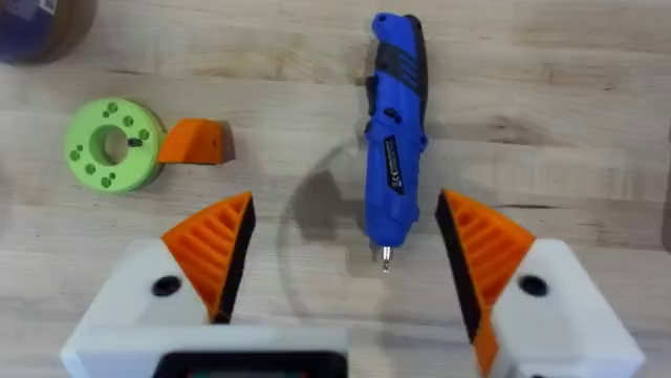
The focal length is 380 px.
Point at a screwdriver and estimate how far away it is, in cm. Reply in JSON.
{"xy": [395, 126], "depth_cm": 32.5}
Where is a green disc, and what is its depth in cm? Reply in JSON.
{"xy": [111, 144], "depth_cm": 37.1}
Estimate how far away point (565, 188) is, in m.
0.363
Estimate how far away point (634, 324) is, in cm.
36.7
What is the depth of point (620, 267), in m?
0.365
